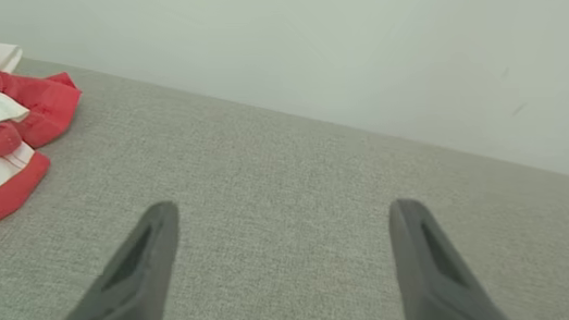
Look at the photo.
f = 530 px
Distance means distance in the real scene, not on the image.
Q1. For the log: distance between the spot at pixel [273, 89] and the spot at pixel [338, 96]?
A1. 3.0 in

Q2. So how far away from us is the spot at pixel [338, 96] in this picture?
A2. 24.5 in

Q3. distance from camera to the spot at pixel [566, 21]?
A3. 22.6 in

